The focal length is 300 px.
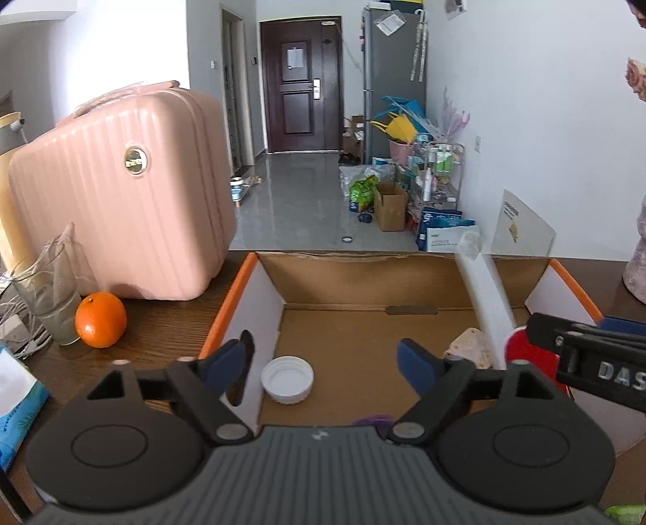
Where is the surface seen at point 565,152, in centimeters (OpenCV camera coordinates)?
(83.3, -40.0, 71.8)

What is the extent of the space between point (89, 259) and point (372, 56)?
274.9 centimetres

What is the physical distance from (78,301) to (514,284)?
0.510 metres

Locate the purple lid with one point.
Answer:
(374, 421)

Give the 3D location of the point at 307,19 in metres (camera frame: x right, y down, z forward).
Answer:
(-0.197, -3.547, 3.189)

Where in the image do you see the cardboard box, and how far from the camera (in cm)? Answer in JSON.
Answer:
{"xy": [363, 279], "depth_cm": 29.7}

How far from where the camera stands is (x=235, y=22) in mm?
2704

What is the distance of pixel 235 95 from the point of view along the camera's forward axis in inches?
125.33

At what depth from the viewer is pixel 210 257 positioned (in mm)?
312

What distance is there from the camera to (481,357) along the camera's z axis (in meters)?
0.212

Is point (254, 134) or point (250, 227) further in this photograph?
point (254, 134)

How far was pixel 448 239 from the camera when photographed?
4.838 feet

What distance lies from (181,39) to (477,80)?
2204 mm

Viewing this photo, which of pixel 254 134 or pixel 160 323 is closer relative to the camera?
pixel 160 323

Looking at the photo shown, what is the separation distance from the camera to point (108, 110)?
19.8cm

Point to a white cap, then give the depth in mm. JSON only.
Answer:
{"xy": [288, 380], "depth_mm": 228}

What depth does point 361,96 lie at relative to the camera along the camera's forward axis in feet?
12.555

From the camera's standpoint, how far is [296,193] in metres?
2.901

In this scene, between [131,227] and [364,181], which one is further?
[364,181]

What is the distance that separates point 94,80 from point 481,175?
3317 millimetres
